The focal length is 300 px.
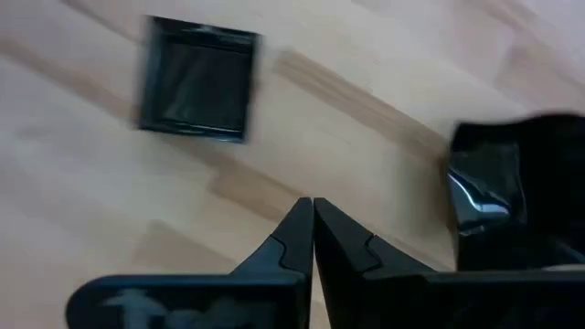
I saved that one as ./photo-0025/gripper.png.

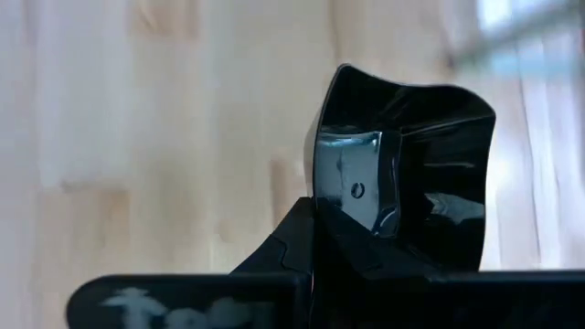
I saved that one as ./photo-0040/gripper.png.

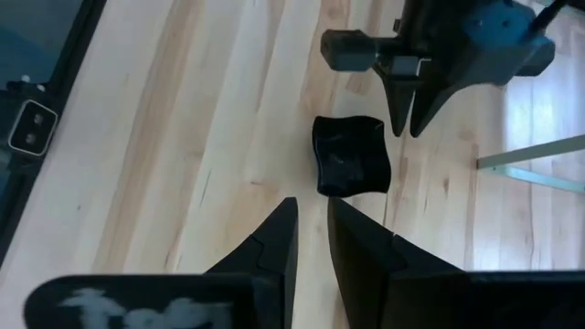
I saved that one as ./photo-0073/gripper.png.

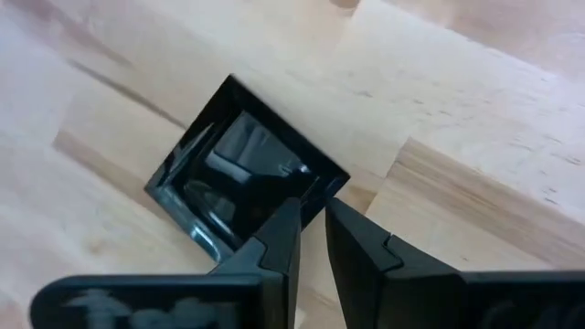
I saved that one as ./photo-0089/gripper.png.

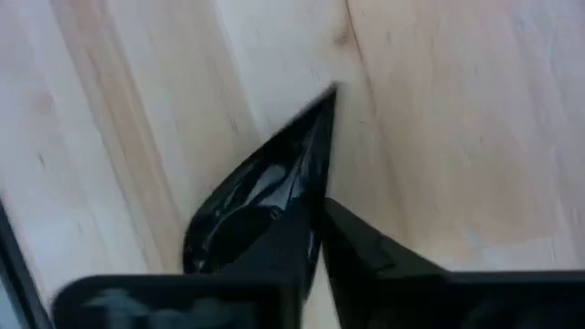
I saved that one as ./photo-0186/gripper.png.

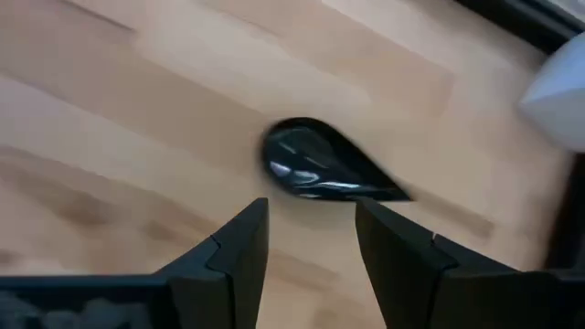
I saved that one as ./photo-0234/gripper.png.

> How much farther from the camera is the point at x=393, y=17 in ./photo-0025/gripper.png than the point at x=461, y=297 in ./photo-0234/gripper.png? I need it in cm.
12.7 centimeters.
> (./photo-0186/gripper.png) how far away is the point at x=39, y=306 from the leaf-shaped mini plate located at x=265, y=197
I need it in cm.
14.3 centimeters.
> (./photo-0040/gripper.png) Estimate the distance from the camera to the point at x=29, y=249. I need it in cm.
15.4 centimeters.
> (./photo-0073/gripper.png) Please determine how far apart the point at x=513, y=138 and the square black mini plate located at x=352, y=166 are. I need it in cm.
26.7 centimeters.
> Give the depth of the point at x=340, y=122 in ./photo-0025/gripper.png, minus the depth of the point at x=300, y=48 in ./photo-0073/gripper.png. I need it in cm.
-18.3 centimeters.
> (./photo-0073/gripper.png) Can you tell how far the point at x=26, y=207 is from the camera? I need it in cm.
26.9 centimeters.
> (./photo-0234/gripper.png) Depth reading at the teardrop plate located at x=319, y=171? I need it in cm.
17.7 centimeters.
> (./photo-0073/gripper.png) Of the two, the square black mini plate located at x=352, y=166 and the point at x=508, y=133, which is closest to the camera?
The square black mini plate located at x=352, y=166.
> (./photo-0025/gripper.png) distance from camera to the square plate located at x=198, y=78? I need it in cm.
16.4 centimeters.
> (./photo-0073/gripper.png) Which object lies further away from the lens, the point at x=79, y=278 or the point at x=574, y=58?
The point at x=574, y=58.
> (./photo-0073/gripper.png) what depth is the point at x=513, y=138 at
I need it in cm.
42.6 centimeters.
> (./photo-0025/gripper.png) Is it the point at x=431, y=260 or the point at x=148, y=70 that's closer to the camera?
The point at x=148, y=70.
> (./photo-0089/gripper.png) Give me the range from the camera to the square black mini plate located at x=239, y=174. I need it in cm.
13.4 centimeters.
